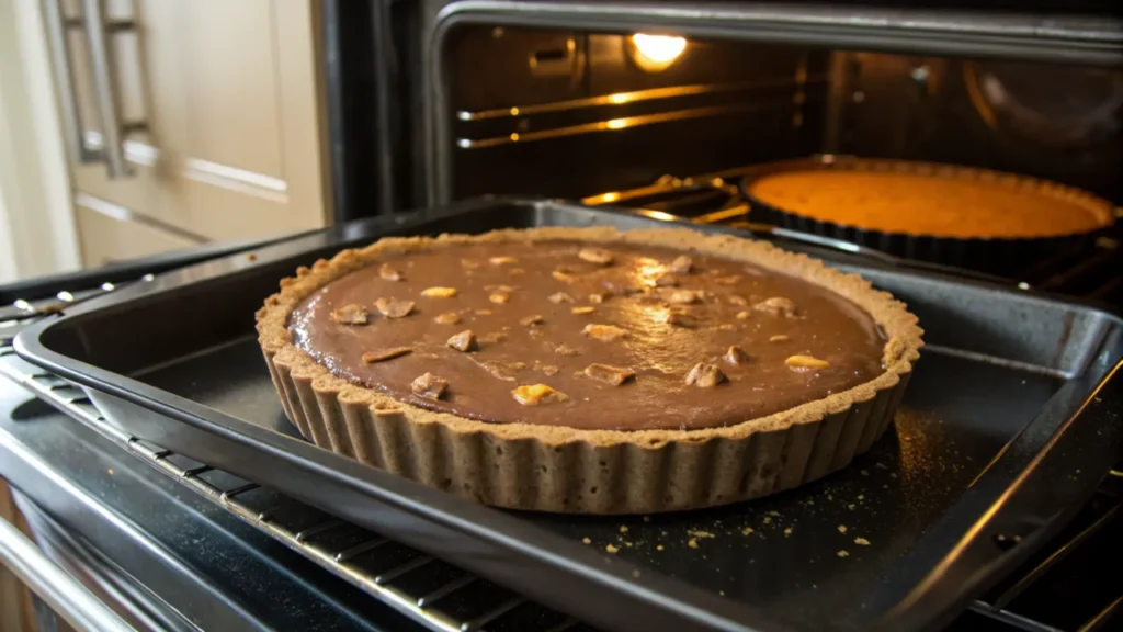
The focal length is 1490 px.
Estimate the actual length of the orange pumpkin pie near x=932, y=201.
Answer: 230 mm.
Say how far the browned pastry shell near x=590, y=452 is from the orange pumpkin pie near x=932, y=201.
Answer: 455 mm.
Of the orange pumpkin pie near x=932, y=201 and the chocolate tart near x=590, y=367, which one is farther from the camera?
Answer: The orange pumpkin pie.
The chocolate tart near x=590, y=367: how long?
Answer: 272 mm.
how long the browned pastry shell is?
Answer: 240 mm.
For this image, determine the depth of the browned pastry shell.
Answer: 566 mm.
